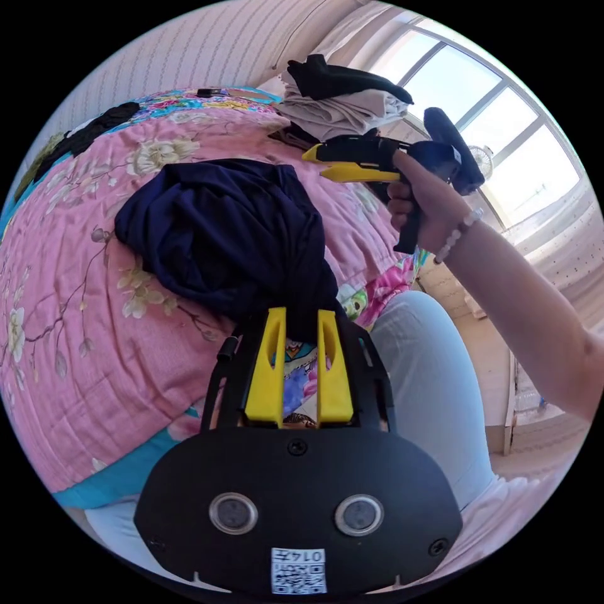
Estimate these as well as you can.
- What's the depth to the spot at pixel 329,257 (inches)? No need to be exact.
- 10 in
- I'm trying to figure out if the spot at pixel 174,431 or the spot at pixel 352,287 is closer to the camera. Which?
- the spot at pixel 174,431
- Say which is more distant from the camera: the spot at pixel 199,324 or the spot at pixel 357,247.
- the spot at pixel 357,247
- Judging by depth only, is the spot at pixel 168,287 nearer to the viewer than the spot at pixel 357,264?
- yes
